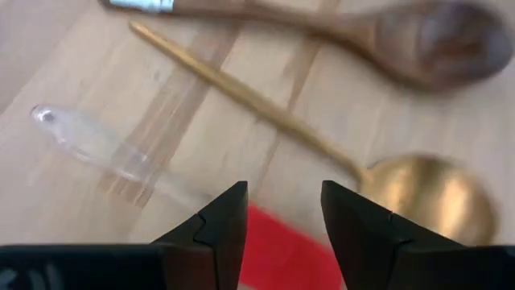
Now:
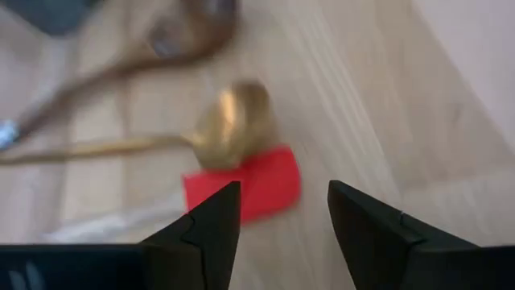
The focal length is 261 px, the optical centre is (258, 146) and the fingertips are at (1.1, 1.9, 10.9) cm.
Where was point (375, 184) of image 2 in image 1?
out of view
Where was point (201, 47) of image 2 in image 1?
[418, 79]
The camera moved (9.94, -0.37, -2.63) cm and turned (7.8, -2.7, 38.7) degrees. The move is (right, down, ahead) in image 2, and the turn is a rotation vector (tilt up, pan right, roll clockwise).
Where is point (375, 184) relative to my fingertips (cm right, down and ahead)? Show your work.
Match in image 1: out of view, so can't triangulate
Depth ~ 12.1 cm
Right of the camera = (x - centre x) * depth / focal length = (375 - 258) * 12.1 / 261 = 5.4 cm
Down from the camera = (y - centre y) * depth / focal length = (184 - 146) * 12.1 / 261 = 1.8 cm
From the fingertips = (right, down, depth) - fingertips = (5.4, 1.8, 12.1) - (1.1, 1.9, 10.9) = (4.3, -0.1, 1.2) cm
Between the fingers? maybe
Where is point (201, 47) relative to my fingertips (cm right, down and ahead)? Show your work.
Match in image 1: (418, 79)
Lens distortion: small
Without the rotation = (418, 79) rotated by (-7.8, 2.7, -38.7) degrees = (361, 26)
Shift in x = 361 - 201 = 160 px
Pixels from centre = 361 - 258 = 103 px
Depth = (focal length * move right - pixels from centre * move ahead) / shift = (261 * 9.94 - 103 * (-2.63)) / 160 = (2594.34 - (-270.89)) / 160 = 2865.23 / 160 = 17.9 cm
Right of the camera = (x - centre x) * depth / focal length = (201 - 258) * 17.9 / 261 = -3.9 cm
Down from the camera = (y - centre y) * depth / focal length = (47 - 146) * 17.9 / 261 = -6.8 cm
From the fingertips = (right, down, depth) - fingertips = (-3.9, -6.8, 17.9) - (1.1, 1.9, 10.9) = (-5.0, -8.7, 7.0) cm
Between the fingers? no
